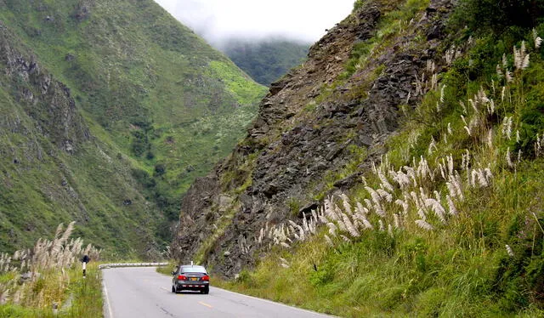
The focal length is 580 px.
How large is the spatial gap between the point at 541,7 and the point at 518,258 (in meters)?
9.69

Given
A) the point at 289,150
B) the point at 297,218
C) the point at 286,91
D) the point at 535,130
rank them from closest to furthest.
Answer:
1. the point at 535,130
2. the point at 297,218
3. the point at 289,150
4. the point at 286,91

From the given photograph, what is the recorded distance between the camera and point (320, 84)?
35406mm

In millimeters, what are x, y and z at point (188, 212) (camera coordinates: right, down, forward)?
(-7519, 4771, 52375)

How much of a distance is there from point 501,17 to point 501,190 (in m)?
7.37

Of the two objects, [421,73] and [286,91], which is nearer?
[421,73]

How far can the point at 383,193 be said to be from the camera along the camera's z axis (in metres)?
14.5

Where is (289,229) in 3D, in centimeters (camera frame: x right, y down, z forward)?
(70, 281, 2336)

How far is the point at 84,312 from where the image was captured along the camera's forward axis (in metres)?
13.6

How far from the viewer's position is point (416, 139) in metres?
17.4

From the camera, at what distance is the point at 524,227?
962 cm

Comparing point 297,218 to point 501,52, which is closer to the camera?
point 501,52

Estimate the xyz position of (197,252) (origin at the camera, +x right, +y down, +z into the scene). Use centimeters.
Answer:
(-488, 616, 3825)

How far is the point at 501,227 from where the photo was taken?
10.8 meters

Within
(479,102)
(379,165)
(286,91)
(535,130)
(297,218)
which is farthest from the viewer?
(286,91)

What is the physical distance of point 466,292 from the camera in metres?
9.98

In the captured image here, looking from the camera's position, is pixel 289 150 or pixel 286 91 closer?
pixel 289 150

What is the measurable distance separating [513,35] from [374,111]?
792 cm

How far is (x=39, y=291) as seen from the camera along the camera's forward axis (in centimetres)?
1583

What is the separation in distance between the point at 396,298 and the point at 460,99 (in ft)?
25.0

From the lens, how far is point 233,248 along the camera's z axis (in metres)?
28.5

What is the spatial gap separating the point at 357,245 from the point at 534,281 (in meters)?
6.91

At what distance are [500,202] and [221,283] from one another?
17.8 metres
